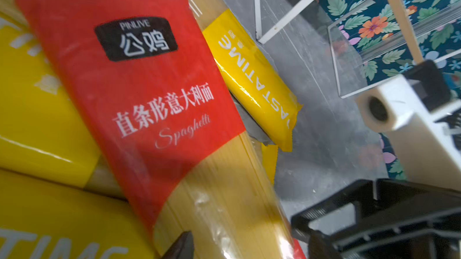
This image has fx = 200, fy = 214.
1. If this photo were rotated 90 degrees clockwise, would the red-ended pack at [127, 51] end up below or above the yellow pack at [257, 87]?
above
2. Looking through the back of a transparency of this image, is the red-ended pack at [127, 51] on the right or left of the yellow pack at [257, 87]?
right
3. If the camera may only move in a straight line, which of the red-ended pack at [127, 51] or the yellow pack at [257, 87] is the shorter trip to bump?
the red-ended pack
4. Were the two exactly the same model, which would appear bigger in this gripper's view, the red-ended pack at [127, 51] or the yellow pack at [257, 87]?
the red-ended pack
